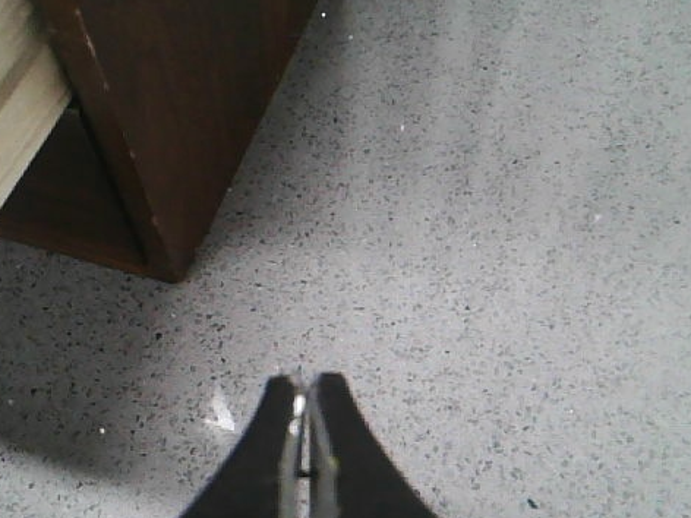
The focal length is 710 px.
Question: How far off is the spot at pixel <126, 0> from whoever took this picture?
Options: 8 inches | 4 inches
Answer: 8 inches

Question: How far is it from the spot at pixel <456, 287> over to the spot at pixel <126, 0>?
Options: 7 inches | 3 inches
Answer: 7 inches

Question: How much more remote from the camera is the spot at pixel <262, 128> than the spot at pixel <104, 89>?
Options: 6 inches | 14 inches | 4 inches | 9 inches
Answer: 6 inches

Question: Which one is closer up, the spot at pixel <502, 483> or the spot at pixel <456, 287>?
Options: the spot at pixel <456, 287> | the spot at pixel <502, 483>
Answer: the spot at pixel <502, 483>

